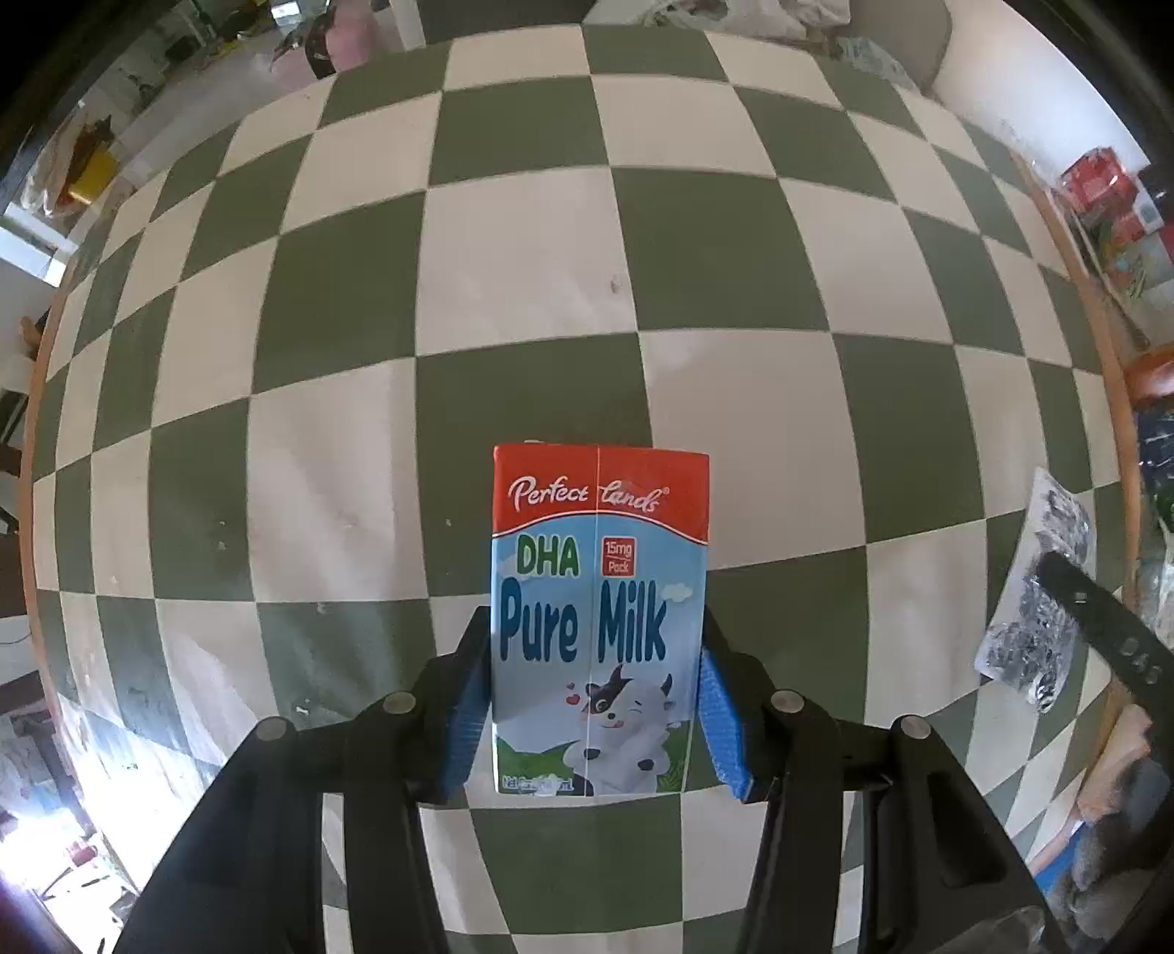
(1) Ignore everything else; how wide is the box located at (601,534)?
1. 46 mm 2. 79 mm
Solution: 1.
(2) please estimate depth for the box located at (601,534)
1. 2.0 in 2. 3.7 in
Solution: 2.
